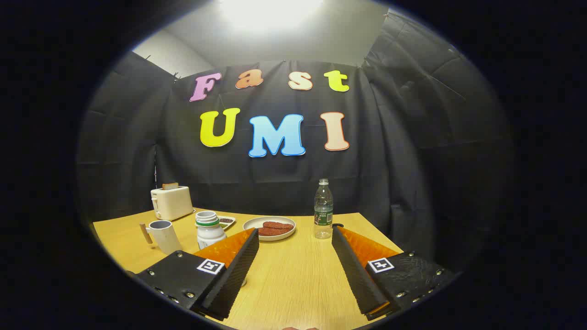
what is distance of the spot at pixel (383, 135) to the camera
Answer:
839 millimetres
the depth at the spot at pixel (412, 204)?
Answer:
704 millimetres
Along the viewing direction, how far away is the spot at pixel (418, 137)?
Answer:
663 millimetres
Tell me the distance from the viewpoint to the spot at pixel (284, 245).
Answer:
403 millimetres
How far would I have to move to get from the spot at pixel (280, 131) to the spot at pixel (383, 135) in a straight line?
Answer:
657 millimetres
